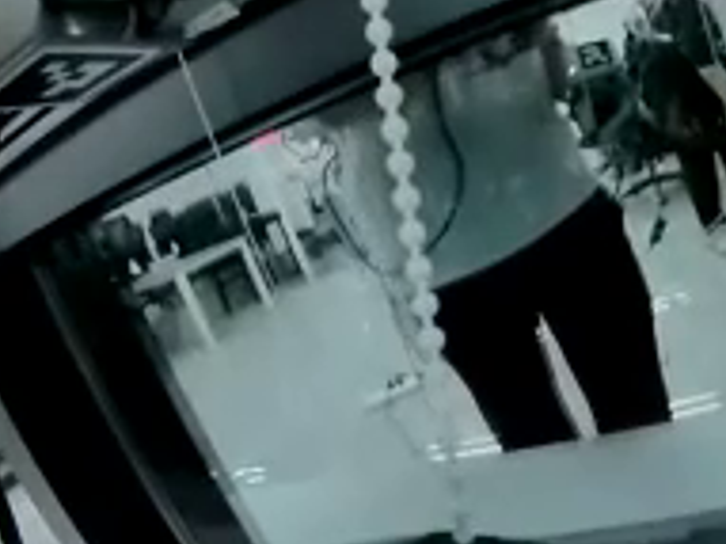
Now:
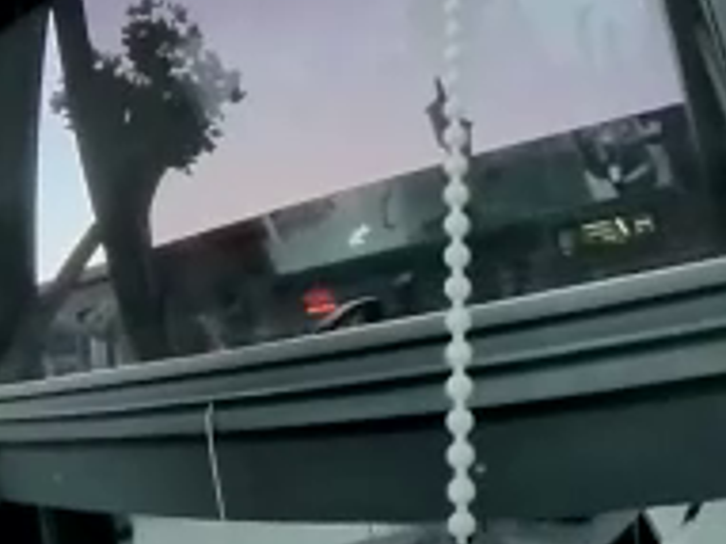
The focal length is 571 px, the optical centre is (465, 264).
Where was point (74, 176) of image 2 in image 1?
out of view
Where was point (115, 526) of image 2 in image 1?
[112, 273]
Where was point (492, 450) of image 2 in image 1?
out of view
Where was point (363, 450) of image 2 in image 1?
[317, 1]
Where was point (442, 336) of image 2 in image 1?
out of view
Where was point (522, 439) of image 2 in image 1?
out of view
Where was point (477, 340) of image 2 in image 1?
out of view
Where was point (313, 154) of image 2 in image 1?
out of view
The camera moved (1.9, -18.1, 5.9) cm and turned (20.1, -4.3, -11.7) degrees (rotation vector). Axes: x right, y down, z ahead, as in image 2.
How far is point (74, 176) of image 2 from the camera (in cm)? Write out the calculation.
In image 1: out of view, so can't triangulate
Estimated depth ≈ 53.8 cm
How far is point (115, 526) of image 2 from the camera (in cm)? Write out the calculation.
In image 1: (112, 273)
Lens distortion: too large to triangulate
Estimated depth ≈ 65.9 cm
